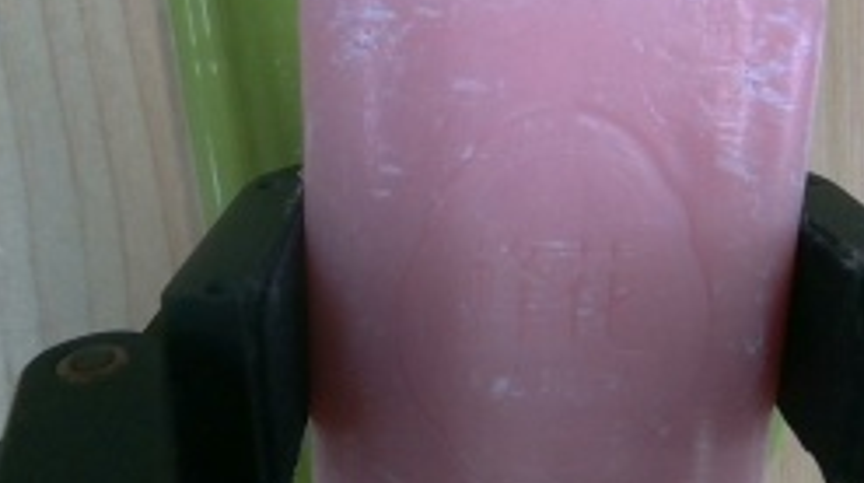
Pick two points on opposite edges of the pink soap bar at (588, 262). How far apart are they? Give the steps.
Real size ≈ 4.7 cm
Endpoints: (308, 258), (788, 265)
Size in pixels = √((788 - 308)² + (265 - 258)²) = 480 px
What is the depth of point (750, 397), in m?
0.077
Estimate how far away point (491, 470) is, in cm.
7.7
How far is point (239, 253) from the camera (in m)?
0.070
